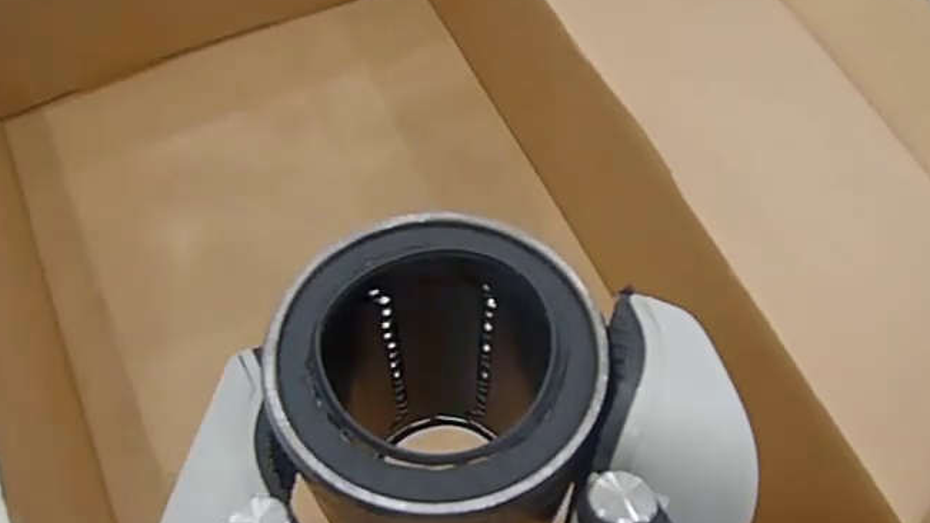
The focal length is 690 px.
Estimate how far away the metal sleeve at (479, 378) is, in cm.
10.7
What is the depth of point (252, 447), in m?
0.10
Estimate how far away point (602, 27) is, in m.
0.24
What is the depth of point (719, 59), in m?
0.27
